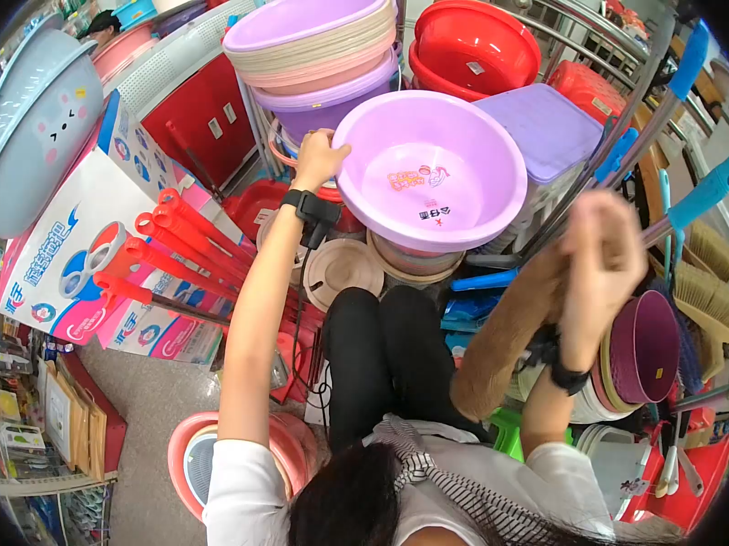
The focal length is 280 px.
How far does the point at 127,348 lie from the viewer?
1.624ft

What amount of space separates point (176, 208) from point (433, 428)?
553mm

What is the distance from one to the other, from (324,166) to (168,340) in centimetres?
66.5

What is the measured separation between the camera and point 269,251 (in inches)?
12.08

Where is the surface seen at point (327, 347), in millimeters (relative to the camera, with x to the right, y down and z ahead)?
(-77, 156, 568)

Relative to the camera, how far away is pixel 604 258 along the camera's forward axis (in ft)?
0.46

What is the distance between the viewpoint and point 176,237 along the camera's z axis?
322mm

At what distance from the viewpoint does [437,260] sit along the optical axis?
65.6 cm

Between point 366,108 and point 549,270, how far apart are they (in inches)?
15.86

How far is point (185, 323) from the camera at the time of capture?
67.1 cm

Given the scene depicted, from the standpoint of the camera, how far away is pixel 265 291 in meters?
0.30

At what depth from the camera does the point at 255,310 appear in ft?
0.94

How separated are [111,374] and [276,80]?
1434 millimetres

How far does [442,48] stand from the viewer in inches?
19.82

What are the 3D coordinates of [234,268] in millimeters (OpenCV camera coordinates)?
(-227, -8, 451)

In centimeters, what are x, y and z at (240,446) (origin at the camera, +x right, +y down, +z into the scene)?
(-10.9, 15.6, 19.6)

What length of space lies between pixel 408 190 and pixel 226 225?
44.5 centimetres
